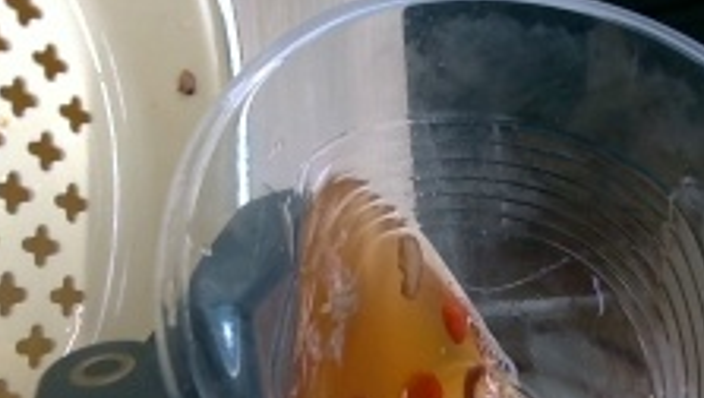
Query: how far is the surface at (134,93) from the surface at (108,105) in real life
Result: Around 0.6 centimeters.
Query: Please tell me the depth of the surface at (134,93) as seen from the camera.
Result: Around 15.3 centimeters.
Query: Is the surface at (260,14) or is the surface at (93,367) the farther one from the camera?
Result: The surface at (260,14) lies farther out.
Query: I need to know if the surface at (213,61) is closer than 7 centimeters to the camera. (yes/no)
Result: no
